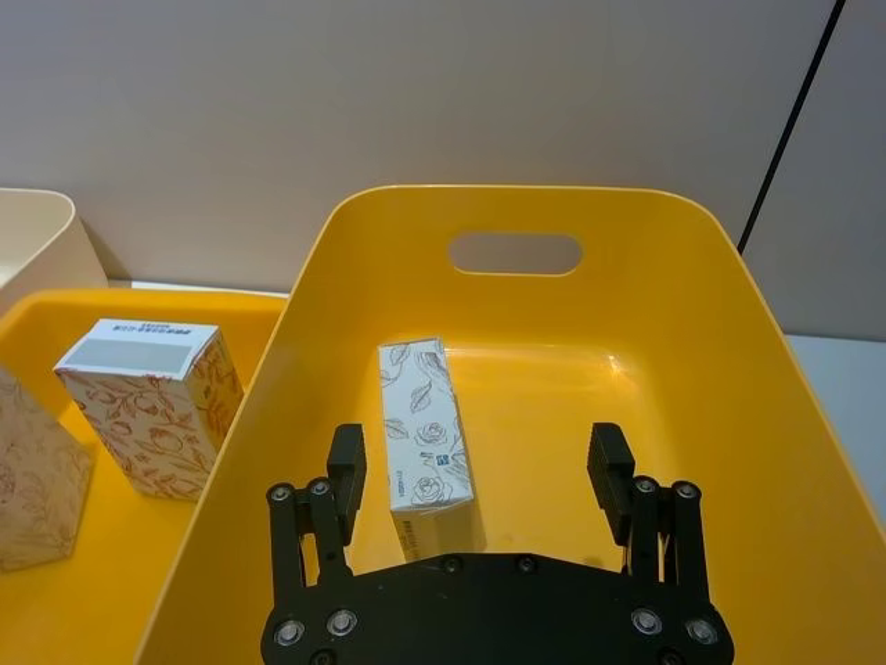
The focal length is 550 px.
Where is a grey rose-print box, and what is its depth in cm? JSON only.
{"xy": [429, 474], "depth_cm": 23.0}
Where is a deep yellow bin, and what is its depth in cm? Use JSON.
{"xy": [656, 338], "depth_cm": 33.6}
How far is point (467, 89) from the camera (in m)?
0.303
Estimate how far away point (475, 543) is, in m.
0.246
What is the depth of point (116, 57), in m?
0.322
